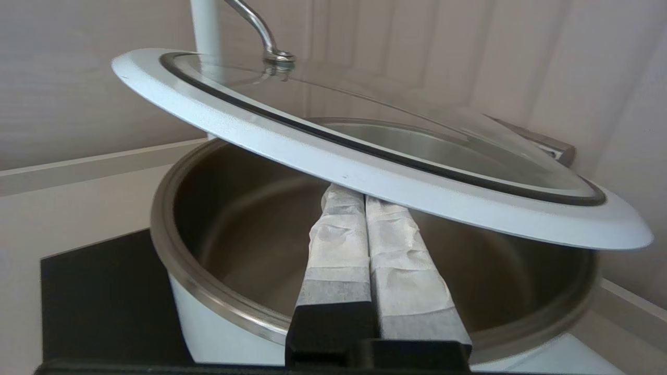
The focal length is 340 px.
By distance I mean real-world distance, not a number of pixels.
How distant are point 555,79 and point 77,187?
59.3 cm

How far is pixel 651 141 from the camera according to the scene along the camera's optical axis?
0.285m

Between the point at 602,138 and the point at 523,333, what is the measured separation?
25.6 cm

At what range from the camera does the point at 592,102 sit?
31.4 centimetres

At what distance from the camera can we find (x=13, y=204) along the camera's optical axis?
40.8 cm

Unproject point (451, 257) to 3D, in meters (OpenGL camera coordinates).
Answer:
(0.114, -0.067, -0.329)

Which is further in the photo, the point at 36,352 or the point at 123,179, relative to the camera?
the point at 123,179

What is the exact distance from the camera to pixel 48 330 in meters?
0.263

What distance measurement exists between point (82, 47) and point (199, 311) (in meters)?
0.477

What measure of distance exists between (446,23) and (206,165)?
344 millimetres

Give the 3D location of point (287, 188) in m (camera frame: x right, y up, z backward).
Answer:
(-0.057, 0.001, -0.408)

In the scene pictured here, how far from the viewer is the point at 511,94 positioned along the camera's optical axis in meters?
0.374

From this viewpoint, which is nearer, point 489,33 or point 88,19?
point 489,33

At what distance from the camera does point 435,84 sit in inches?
17.87

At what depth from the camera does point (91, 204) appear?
0.417m

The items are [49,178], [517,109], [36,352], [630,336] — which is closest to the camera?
[36,352]

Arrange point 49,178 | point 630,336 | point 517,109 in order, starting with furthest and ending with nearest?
1. point 49,178
2. point 517,109
3. point 630,336

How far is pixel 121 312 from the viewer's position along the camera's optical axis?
0.923 feet

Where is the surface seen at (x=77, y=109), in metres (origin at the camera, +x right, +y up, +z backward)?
(-0.373, 0.116, -0.479)

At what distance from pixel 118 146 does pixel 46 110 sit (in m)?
0.097

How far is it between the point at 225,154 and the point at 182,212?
9.8cm

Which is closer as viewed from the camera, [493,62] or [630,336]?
[630,336]

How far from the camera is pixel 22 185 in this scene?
428 mm
